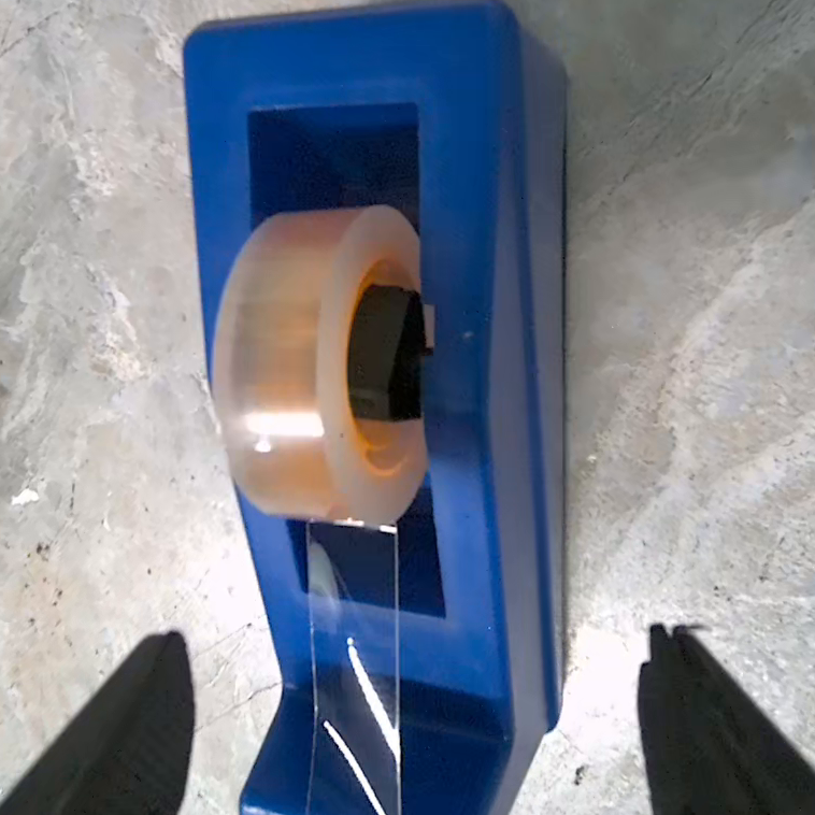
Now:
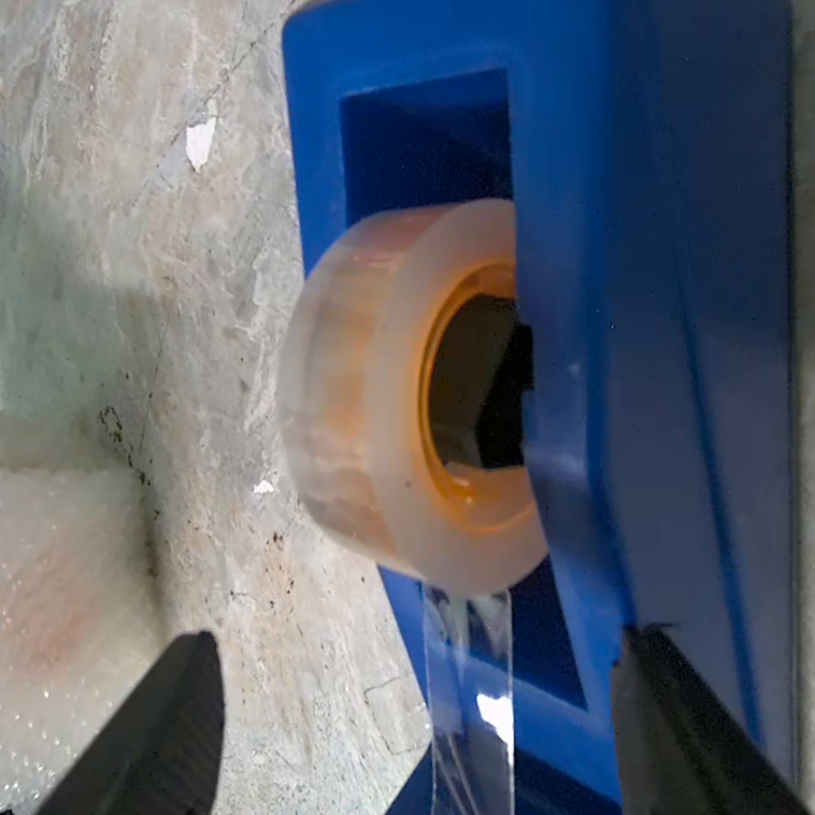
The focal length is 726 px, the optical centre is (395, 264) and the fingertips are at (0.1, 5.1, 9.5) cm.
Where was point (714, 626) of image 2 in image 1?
[528, 536]
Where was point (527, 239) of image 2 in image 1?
[430, 240]
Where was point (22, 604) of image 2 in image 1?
out of view
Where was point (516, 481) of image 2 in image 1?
[412, 430]
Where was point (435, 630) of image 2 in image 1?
[299, 582]
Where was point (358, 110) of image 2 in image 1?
[263, 123]
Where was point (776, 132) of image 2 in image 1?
[560, 161]
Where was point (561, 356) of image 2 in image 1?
[457, 327]
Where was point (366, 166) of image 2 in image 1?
[268, 172]
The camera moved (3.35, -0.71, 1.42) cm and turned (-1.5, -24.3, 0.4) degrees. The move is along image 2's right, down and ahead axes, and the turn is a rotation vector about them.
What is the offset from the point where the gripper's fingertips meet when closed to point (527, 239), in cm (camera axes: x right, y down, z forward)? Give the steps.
In image 1: (430, 240)
Lens distortion: small
Corrected for the turn = (430, 240) rotated by (1.5, 24.3, -0.4) degrees = (766, 215)
Shift in x = 766 - 527 = 239 px
Pixels from centre = 766 - 395 = 371 px
Depth = (focal length × move right - pixels from centre × move ahead) / shift = (726 × 3.35 - 371 × 1.42) / 239 = (2432.1 - 526.82) / 239 = 1905.28 / 239 = 8.0 cm
Right of the camera = (x - centre x) × depth / focal length = (527 - 395) × 8.0 / 726 = 1.5 cm
Down from the camera = (y - centre y) × depth / focal length = (239 - 264) × 8.0 / 726 = -0.3 cm
Offset = (right, down, depth) - fingertips = (1.5, -0.3, 8.0) - (0.1, 5.1, 9.5) = (1.4, -5.4, -1.5) cm
Would closing now pinch that exact spot? no
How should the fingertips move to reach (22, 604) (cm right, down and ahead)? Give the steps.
In image 1: out of view, so can't triangulate
Depth ≈ 23.7 cm
Right of the camera ≈ -12.3 cm
Down from the camera ≈ 10.4 cm
Offset = (right, down, depth) - fingertips = (-12.3, 10.4, 23.7) - (0.1, 5.1, 9.5) = (-12.4, 5.3, 14.2) cm
Would closing now pinch that exact spot? no
